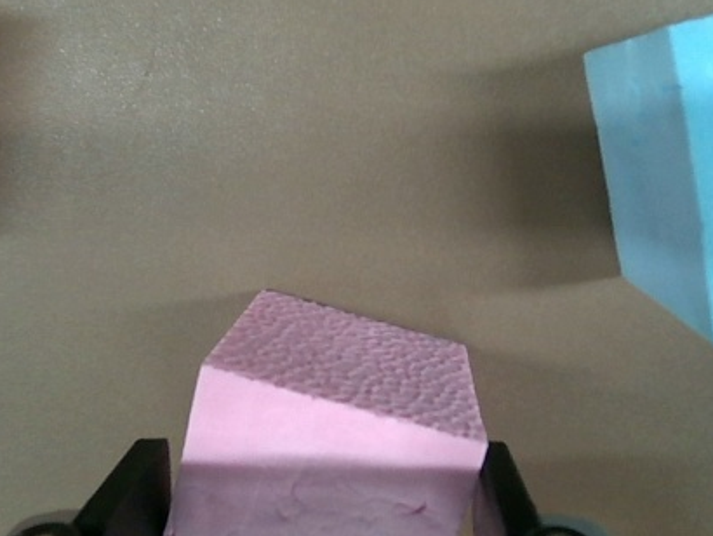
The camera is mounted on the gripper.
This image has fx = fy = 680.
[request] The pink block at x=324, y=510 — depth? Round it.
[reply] 14 cm from the camera.
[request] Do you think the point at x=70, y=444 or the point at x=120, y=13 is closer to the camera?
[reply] Pretty sure it's the point at x=120, y=13.
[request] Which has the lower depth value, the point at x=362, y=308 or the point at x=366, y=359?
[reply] Going with the point at x=366, y=359.
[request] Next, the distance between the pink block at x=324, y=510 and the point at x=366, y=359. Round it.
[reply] 4 cm
